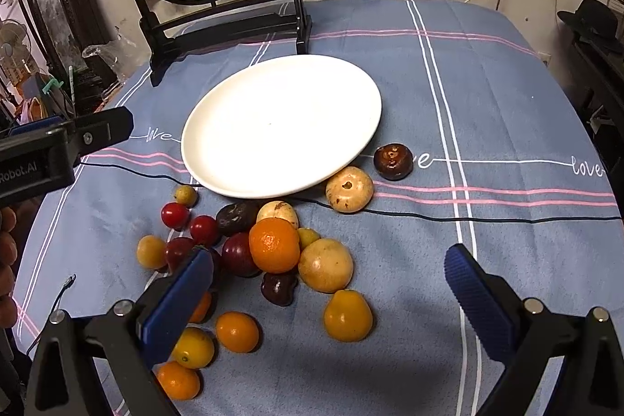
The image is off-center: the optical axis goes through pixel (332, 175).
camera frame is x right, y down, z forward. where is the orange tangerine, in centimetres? (-4.2, 5.9, 20.4)
